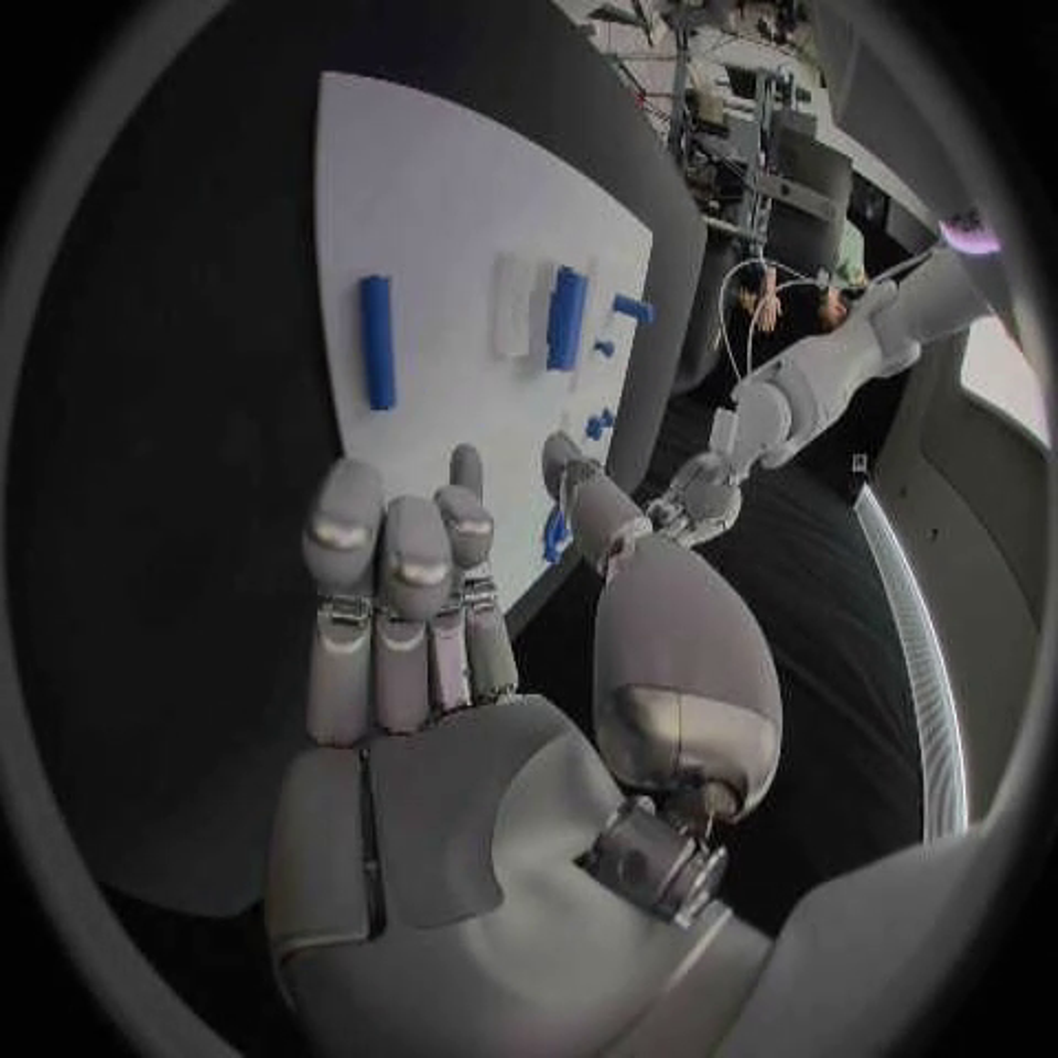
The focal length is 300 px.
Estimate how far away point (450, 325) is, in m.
0.156
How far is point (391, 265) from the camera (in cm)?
11.4
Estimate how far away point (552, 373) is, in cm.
25.5
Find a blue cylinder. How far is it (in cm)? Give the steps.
Pixel: (375, 314)
Edges: (374, 276), (382, 408)
Apparent size = √((382 - 374)² + (408 - 276)²) = 132 px
Real size ≈ 4.8 cm
Depth = focal length × real size / apparent size = 300 × 4.8 / 132 = 10.9 cm
